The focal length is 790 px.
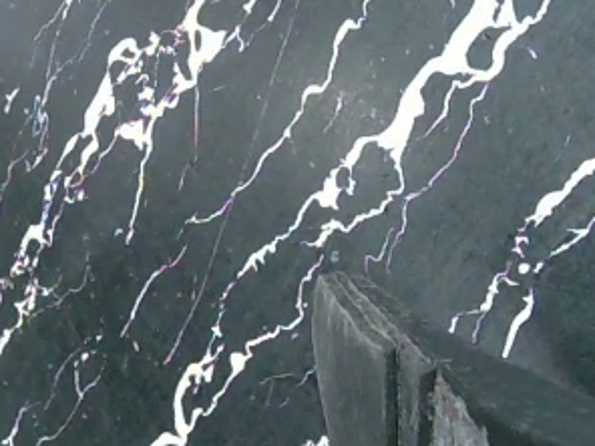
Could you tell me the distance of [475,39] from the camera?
235 mm

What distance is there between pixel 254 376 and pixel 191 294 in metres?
0.043

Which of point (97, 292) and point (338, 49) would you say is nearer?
point (338, 49)

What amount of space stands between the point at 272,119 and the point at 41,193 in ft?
0.499

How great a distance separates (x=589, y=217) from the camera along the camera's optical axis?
21.0 centimetres

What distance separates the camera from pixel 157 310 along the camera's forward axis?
313 mm

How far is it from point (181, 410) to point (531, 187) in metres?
0.153

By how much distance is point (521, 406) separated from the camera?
8.6cm

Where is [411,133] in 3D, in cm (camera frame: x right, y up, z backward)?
(3.3, 2.7, -24.6)

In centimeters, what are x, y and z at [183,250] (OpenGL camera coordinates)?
(-4.5, -1.1, -30.6)

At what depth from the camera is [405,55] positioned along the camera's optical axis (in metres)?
0.249

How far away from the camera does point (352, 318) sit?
12.5 cm

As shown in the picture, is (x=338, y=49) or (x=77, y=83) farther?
(x=77, y=83)

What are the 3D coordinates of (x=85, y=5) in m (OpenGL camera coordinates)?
(-0.102, 0.105, -0.368)

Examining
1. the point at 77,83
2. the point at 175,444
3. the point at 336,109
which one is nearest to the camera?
the point at 336,109

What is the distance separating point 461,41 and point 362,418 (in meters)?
0.147

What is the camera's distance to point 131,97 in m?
0.337

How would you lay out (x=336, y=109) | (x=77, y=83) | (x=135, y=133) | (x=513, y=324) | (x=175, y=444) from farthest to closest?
1. (x=77, y=83)
2. (x=135, y=133)
3. (x=175, y=444)
4. (x=336, y=109)
5. (x=513, y=324)

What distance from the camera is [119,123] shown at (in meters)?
0.340

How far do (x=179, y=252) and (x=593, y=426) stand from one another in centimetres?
24.0

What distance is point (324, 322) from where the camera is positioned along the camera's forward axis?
147 millimetres

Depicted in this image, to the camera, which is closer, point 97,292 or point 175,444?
point 175,444

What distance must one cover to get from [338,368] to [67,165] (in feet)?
0.858
